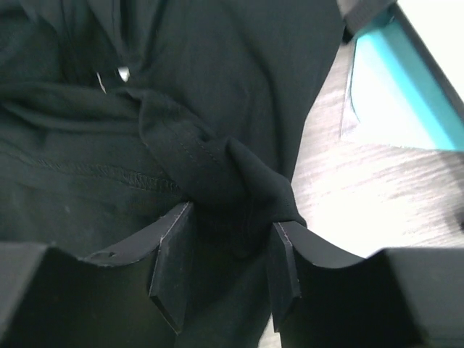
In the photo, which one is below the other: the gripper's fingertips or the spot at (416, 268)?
the spot at (416, 268)

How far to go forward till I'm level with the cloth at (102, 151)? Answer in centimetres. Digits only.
4

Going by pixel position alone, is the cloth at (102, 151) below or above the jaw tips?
above

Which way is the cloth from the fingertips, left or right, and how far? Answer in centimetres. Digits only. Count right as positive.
-8

